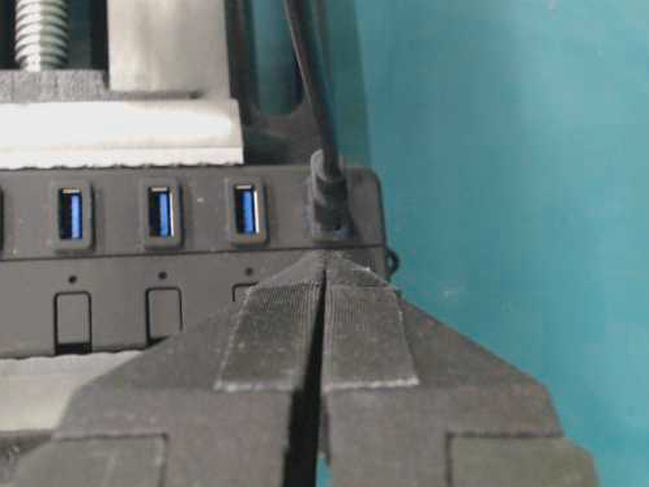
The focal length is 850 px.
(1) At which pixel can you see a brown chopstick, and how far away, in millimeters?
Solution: I can't spot any brown chopstick.
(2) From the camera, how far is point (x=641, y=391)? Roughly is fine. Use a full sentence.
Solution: In this image, the depth of point (x=641, y=391) is roughly 275 millimeters.
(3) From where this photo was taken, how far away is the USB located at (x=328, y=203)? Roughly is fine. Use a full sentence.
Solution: The camera depth at the USB located at (x=328, y=203) is 197 millimeters.
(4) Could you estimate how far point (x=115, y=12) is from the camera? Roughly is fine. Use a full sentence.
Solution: The distance from the camera to point (x=115, y=12) is 247 millimeters.
